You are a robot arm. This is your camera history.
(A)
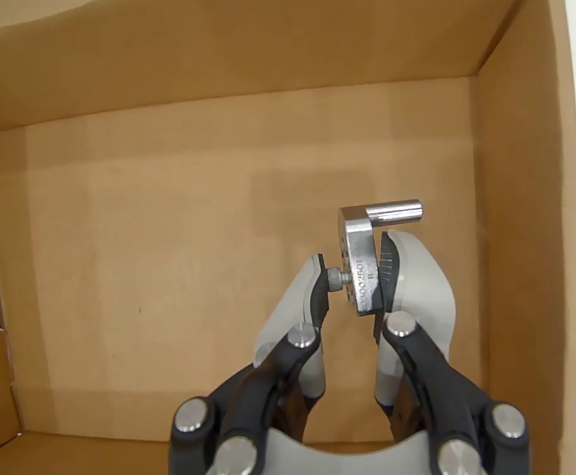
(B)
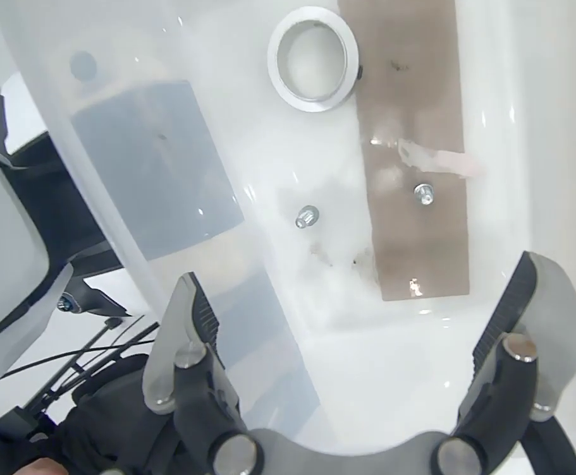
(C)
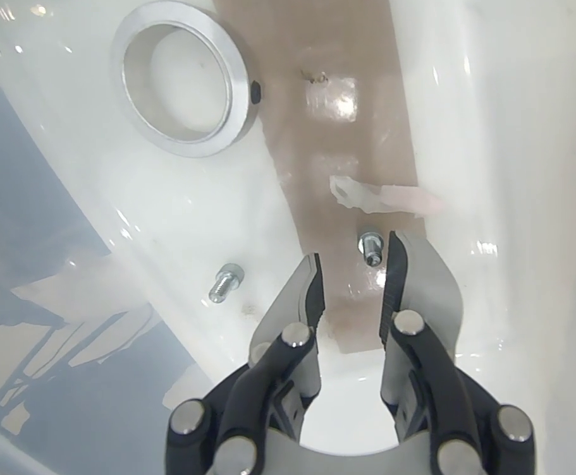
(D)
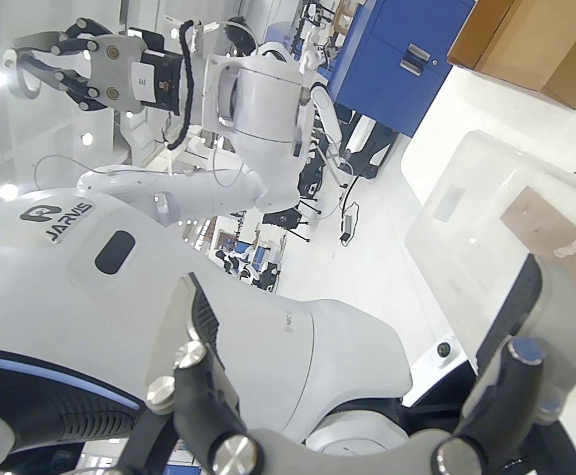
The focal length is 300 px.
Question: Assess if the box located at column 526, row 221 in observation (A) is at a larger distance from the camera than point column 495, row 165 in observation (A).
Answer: no

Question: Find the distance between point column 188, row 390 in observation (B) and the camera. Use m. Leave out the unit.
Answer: 0.079

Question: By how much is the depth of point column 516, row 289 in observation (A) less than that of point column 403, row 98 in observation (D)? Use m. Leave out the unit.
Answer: 1.223

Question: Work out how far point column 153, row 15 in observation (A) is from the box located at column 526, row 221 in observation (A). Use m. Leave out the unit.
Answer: 0.170

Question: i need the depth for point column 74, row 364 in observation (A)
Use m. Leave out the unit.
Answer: 0.199

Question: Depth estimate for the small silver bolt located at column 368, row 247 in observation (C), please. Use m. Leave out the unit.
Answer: 0.139

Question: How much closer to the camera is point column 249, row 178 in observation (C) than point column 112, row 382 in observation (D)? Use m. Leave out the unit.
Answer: 0.170

